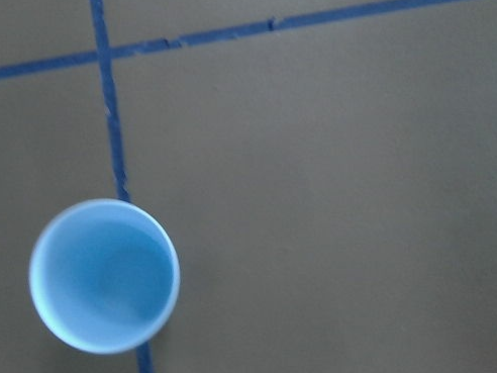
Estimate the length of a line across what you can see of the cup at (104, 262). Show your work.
True span ≈ 8.6 cm
Edge pixels: (104, 199), (104, 353)
Apparent span = 353 - 199 = 154 px
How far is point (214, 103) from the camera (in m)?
0.342
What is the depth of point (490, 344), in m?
0.308
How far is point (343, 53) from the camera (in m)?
0.344
